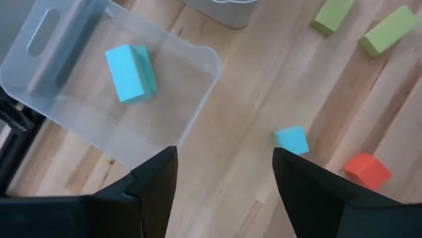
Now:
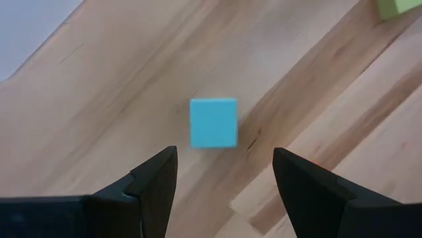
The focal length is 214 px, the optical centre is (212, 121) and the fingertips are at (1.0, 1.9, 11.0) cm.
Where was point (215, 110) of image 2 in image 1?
[292, 135]
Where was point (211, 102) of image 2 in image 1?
[289, 131]
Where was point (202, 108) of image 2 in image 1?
[285, 135]
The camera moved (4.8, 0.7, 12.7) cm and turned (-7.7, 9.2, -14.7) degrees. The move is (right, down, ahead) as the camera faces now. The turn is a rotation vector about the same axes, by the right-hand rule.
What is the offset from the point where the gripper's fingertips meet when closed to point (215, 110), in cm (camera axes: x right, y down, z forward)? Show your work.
Match in image 1: (292, 135)
Lens distortion: small
With the camera's turn undone = (292, 135) rotated by (7.7, -9.2, 14.7) degrees = (253, 121)
Disparity in x = 253 - 215 = 38 px
Pixels from centre = 253 - 212 = 41 px
Depth = (focal length · move right - pixels from centre · move ahead) / disparity = (214 · 4.8 - 41 · 12.7) / 38 = (1027.2 - 520.7) / 38 = 506.5 / 38 = 13.3 cm
Right of the camera = (x - centre x) · depth / focal length = (215 - 212) · 13.3 / 214 = 0.2 cm
Down from the camera = (y - centre y) · depth / focal length = (110 - 121) · 13.3 / 214 = -0.7 cm
From the fingertips = (right, down, depth) - fingertips = (0.2, -0.7, 13.3) - (1.0, 1.9, 11.0) = (-0.8, -2.6, 2.3) cm
If I closed now, would that point be between the fingertips? no
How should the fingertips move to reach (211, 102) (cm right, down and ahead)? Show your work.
Match in image 1: (289, 131)
Lens distortion: small
With the camera's turn undone = (289, 131) rotated by (7.7, -9.2, 14.7) degrees = (251, 117)
Disparity in x = 251 - 211 = 40 px
Pixels from centre = 251 - 212 = 39 px
Depth = (focal length · move right - pixels from centre · move ahead) / disparity = (214 · 4.8 - 39 · 12.7) / 40 = (1027.2 - 495.3) / 40 = 531.9 / 40 = 13.3 cm
Right of the camera = (x - centre x) · depth / focal length = (211 - 212) · 13.3 / 214 = -0.1 cm
Down from the camera = (y - centre y) · depth / focal length = (102 - 121) · 13.3 / 214 = -1.2 cm
From the fingertips = (right, down, depth) - fingertips = (-0.1, -1.2, 13.3) - (1.0, 1.9, 11.0) = (-1.1, -3.1, 2.3) cm
If I closed now, would that point be between the fingertips? no
